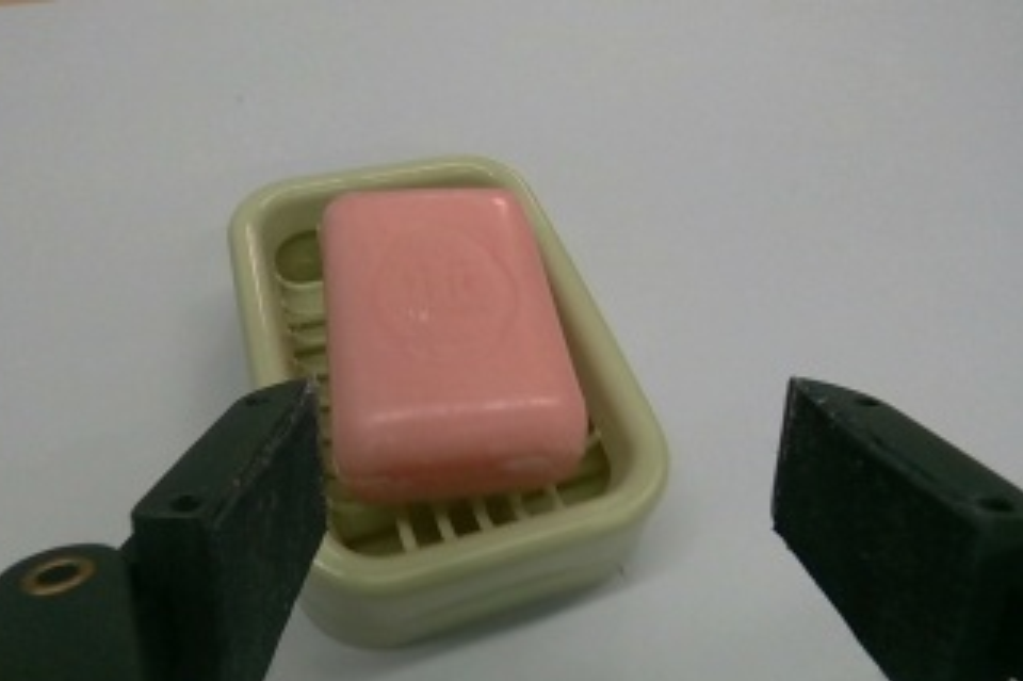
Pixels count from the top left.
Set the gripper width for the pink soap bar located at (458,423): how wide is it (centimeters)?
5.3cm

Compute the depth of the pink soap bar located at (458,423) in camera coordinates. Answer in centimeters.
14.3cm

